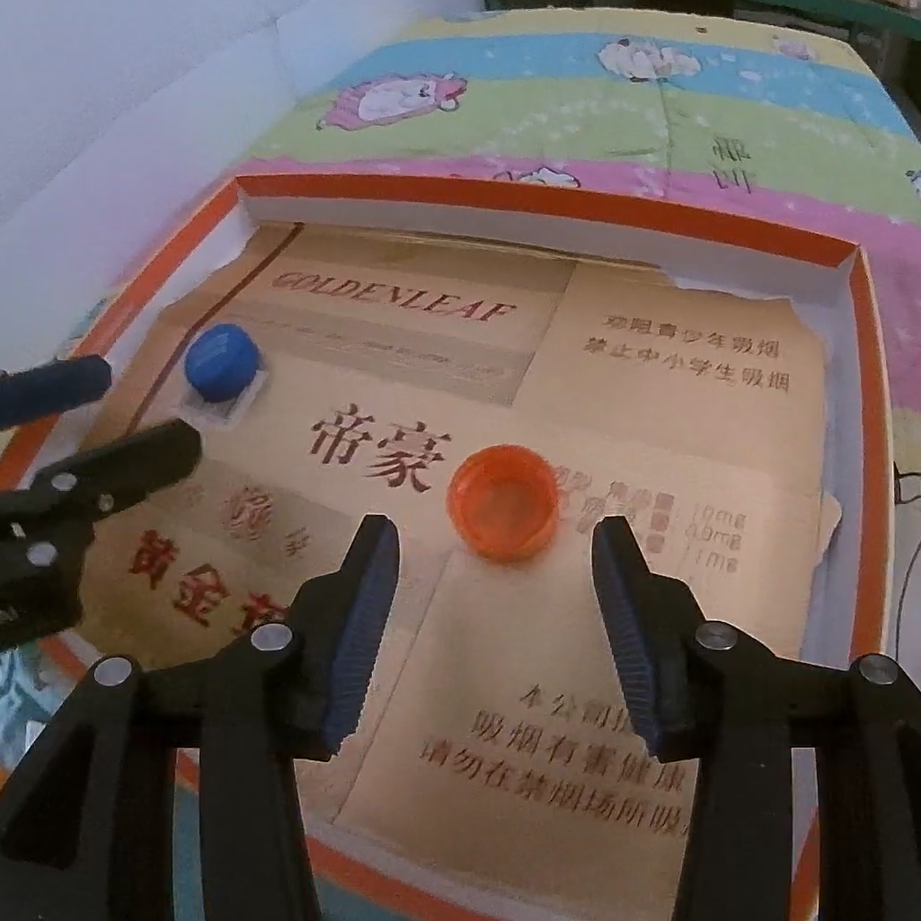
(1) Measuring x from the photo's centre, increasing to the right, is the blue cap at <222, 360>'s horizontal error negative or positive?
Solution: negative
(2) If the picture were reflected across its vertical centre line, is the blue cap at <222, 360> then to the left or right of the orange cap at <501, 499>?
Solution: right
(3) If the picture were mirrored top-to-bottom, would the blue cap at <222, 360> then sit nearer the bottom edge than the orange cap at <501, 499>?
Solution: yes
